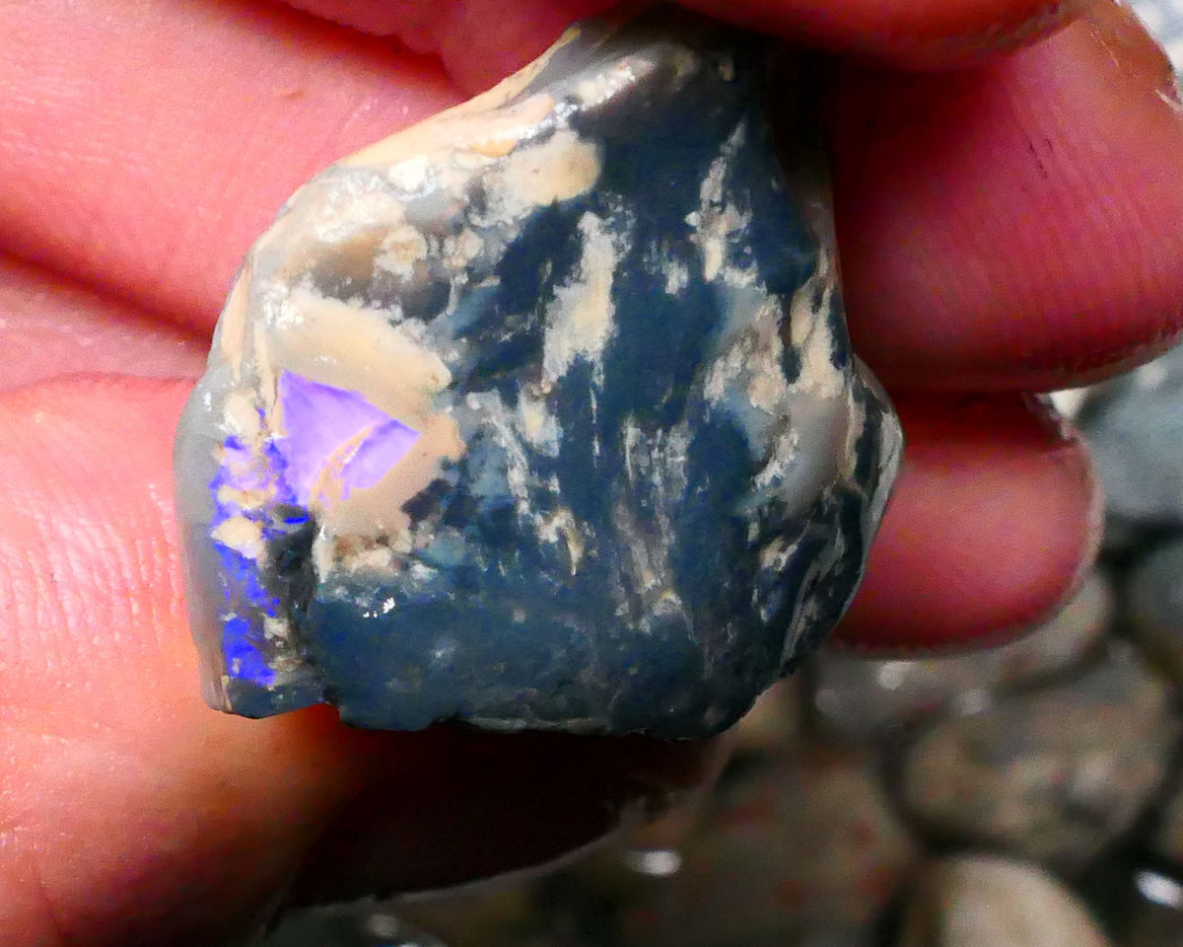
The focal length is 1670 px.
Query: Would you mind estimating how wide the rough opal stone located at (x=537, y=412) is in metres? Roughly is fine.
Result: 0.04 m
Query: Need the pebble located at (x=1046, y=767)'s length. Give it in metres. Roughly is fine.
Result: 0.03 m
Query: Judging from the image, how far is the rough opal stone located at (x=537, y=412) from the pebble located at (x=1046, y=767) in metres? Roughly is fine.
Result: 0.09 m
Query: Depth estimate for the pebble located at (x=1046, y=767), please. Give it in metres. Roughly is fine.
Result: 0.17 m
